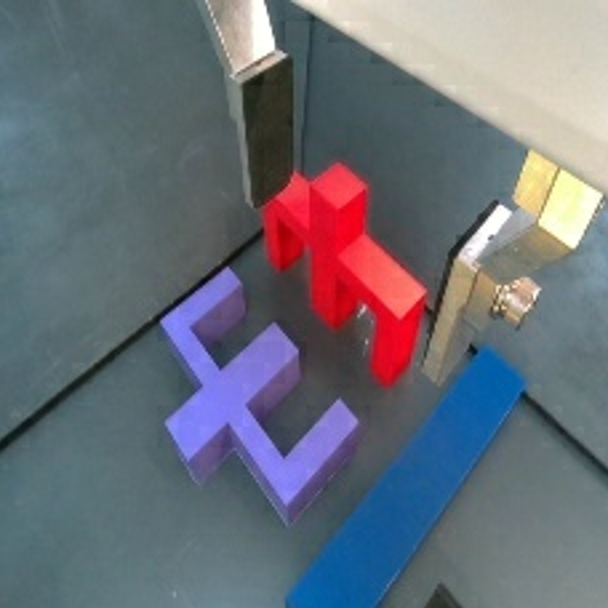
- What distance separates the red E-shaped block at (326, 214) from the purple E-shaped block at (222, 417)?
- The distance is about 0.132 m.
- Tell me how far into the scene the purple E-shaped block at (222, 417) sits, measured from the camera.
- I'd estimate 0.295 m.
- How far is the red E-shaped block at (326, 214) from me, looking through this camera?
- Close to 0.302 m.
